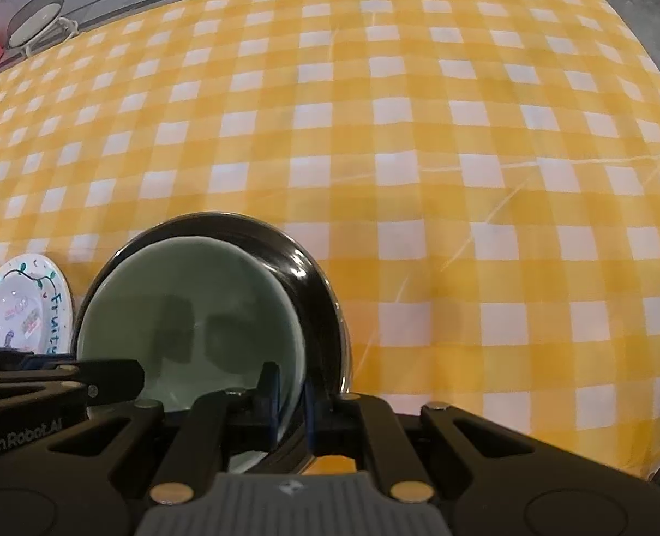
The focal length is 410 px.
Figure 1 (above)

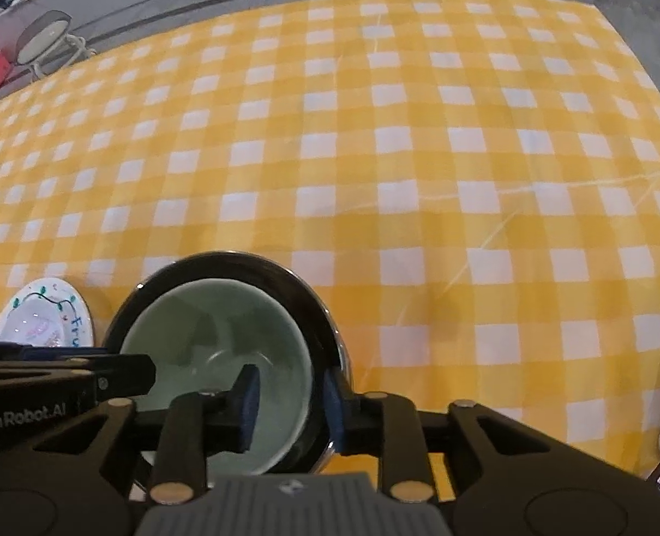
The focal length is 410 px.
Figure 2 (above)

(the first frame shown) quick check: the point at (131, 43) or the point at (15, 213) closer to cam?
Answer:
point at (15, 213)
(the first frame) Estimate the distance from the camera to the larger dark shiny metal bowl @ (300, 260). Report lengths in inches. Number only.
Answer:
5.9
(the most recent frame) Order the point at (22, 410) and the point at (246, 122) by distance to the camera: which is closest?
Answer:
point at (22, 410)
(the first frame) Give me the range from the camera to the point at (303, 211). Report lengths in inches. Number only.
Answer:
10.9
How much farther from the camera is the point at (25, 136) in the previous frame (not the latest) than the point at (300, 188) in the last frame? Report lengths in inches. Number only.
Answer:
2.0
